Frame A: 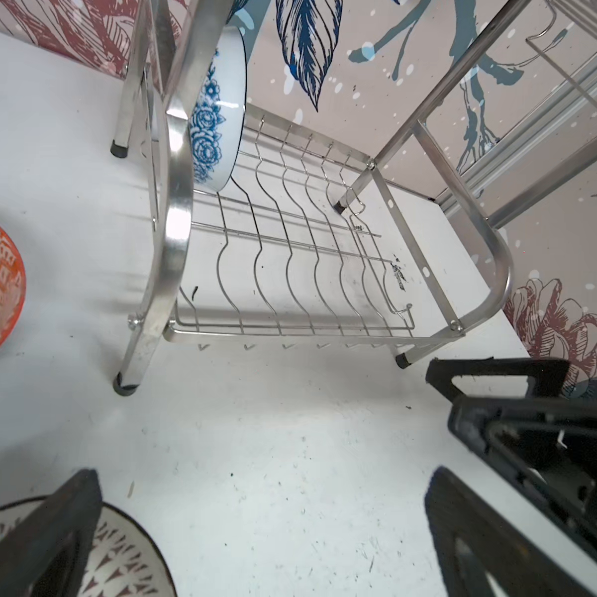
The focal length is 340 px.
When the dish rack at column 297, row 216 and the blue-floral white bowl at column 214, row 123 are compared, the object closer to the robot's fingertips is the blue-floral white bowl.
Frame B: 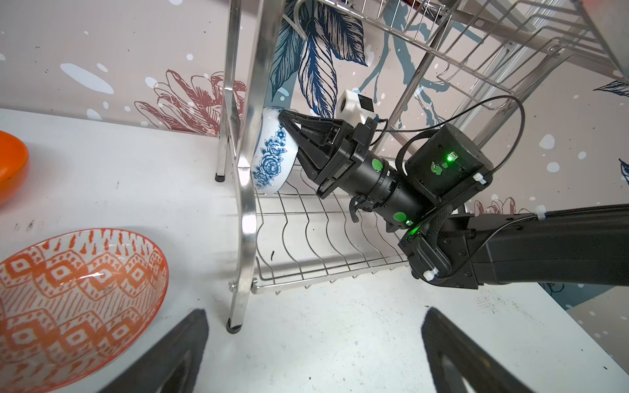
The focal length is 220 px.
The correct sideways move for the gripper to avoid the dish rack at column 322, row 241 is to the left.
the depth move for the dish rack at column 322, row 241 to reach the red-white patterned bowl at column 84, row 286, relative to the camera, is closer
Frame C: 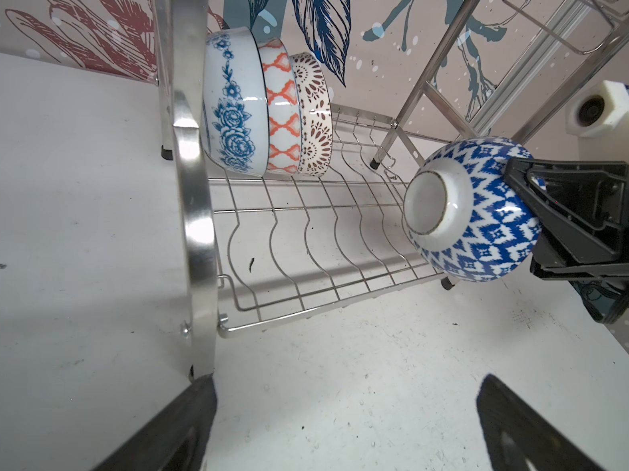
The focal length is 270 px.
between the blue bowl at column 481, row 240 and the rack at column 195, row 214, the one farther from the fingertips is the blue bowl.
